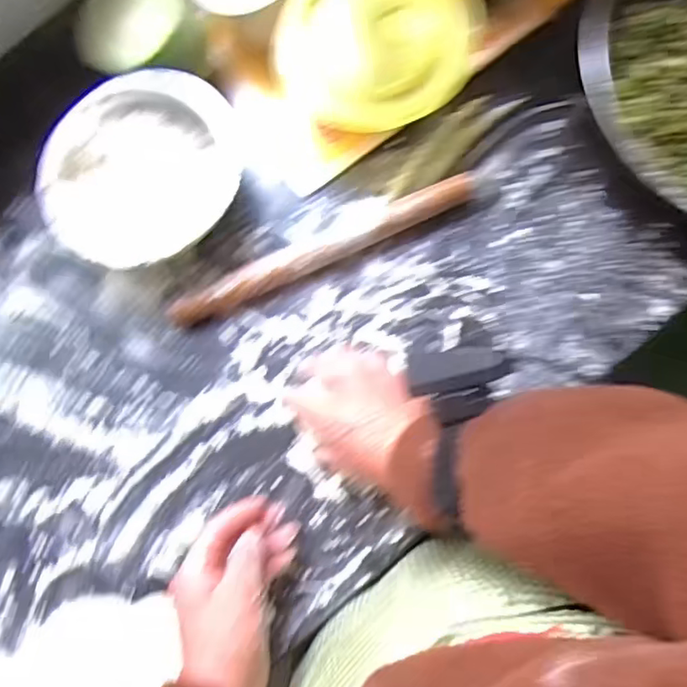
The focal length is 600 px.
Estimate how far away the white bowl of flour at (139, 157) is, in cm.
50.7
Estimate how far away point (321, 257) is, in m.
0.502
